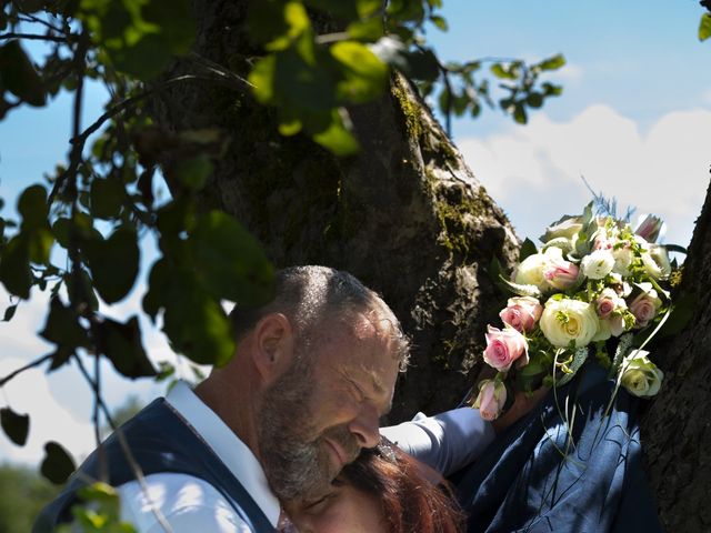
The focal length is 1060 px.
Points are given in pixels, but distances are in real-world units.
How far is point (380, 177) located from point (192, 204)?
5.76ft

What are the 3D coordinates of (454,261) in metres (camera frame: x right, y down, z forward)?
(0.30, -0.01, 3.16)

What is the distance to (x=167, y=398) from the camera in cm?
256

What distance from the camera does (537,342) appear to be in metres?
2.83

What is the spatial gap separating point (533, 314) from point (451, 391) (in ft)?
1.36

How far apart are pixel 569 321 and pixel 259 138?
115 centimetres

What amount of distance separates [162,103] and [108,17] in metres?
2.23

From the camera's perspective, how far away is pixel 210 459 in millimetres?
2387

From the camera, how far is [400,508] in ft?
9.03

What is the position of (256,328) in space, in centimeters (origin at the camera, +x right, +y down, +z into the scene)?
(-24, 15, 259)

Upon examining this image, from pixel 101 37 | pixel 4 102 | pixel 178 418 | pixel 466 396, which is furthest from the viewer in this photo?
pixel 466 396

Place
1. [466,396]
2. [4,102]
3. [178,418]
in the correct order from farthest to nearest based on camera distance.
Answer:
1. [466,396]
2. [178,418]
3. [4,102]

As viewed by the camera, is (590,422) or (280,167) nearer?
(590,422)

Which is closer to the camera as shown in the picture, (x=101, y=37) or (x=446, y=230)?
(x=101, y=37)

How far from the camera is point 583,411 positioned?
271 cm

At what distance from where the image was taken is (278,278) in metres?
2.68

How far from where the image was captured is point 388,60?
4.07ft

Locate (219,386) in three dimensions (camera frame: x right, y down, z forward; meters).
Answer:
(-0.33, 0.29, 2.60)

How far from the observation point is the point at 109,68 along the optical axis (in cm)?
354

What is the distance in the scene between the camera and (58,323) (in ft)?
4.54

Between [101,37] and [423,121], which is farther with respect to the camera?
[423,121]

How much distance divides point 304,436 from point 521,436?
0.59 m

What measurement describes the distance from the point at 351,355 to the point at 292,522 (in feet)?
1.43
